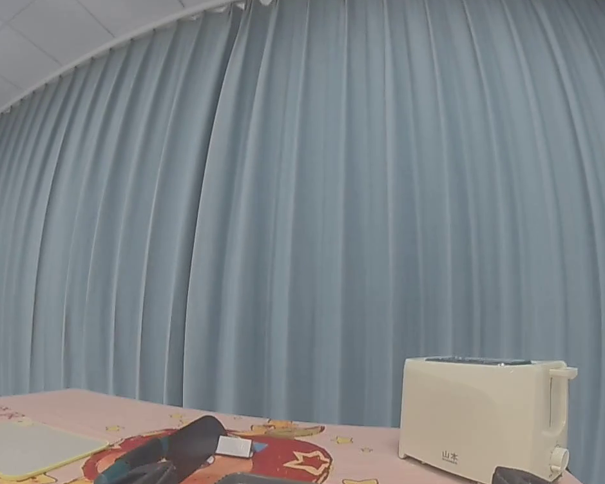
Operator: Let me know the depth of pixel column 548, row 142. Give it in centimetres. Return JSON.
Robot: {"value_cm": 105.9}
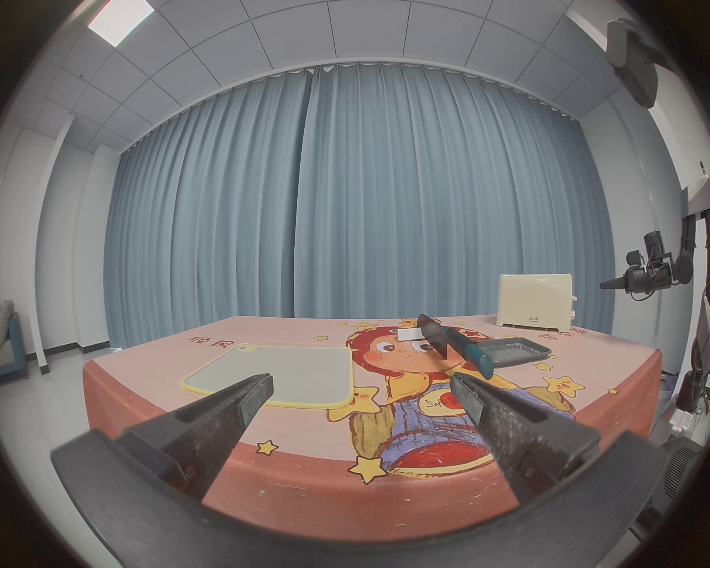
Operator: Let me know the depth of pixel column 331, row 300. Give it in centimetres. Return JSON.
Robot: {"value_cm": 116.2}
